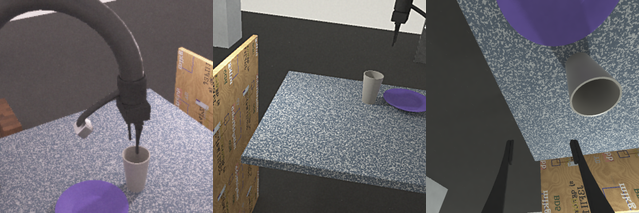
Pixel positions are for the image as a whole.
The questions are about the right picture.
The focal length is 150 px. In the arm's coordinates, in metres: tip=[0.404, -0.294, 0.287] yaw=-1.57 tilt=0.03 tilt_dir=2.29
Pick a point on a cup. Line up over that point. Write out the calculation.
Cup: pixel (592, 91)
Spot straight below the gripper: (537, 46)
Offset right in the picture ~ 0.104 m
Offset up in the picture ~ -0.059 m
Picture right, in the arm's axes = (cos(yaw), sin(yaw)) = (cos(-1.57), sin(-1.57)) = (0.001, -1.000)
Picture up, in the arm's axes = (-sin(yaw), cos(yaw)) = (1.000, 0.001)
Move = offset right * picture right + offset up * picture up = 0.104 * (0.001, -1.000) + (-0.059) * (1.000, 0.001) = (-0.059, -0.104) m
Goal = tip + move = (0.404, -0.294) + (-0.059, -0.104) = (0.345, -0.398) m
Distance to move = sqrt((-0.059)**2 + (-0.104)**2) = 0.120 m
Lined up already (within 0.02 m)? 0.120 >= 0.02, so no
